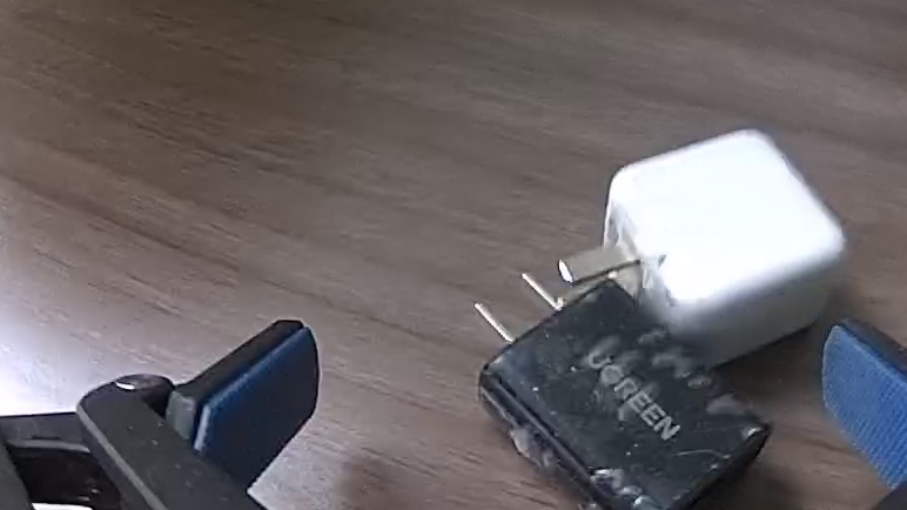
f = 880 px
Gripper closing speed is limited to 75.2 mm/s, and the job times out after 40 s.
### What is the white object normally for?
Charging devices from a wall outlet

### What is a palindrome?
It is a word or phrase that reads the same forwards and backwards.

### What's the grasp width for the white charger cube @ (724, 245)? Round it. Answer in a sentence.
The white charger cube @ (724, 245) is roughly 5 cm across.

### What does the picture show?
A black UGREEN plug and a white plug lie together on a wood-grain surface between blue-padded gripper fingers.

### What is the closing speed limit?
75.2 mm/s

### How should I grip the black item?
By its body, avoiding the metal prongs

